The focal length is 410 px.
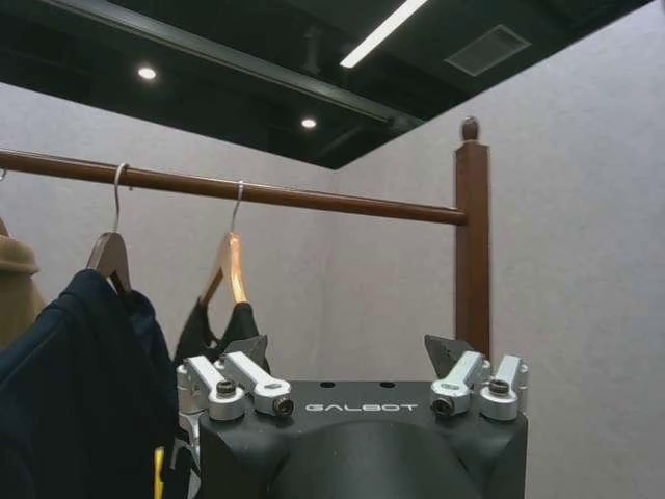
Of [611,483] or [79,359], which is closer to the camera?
[79,359]

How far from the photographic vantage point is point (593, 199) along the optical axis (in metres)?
1.223

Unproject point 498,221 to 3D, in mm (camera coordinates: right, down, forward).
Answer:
(617, -108, 1487)

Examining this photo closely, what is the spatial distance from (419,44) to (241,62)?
168.5cm

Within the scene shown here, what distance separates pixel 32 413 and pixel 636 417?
4.291 ft

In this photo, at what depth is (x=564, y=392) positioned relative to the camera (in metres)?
1.220

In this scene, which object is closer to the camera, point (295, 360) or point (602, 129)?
point (602, 129)

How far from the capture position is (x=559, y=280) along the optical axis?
1.284 m

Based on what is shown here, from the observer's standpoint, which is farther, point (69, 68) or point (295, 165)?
point (69, 68)

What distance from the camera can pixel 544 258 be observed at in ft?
4.385

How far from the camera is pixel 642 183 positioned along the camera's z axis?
1116 millimetres

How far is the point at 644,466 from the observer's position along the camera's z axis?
1027mm

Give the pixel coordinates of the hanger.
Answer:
[227,268]

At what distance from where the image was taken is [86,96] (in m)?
4.076

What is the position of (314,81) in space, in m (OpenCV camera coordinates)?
(-0.154, -1.724, 4.122)

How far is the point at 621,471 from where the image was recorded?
3.496 feet

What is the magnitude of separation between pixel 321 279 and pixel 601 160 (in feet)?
5.413

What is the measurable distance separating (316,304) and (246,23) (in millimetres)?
3151
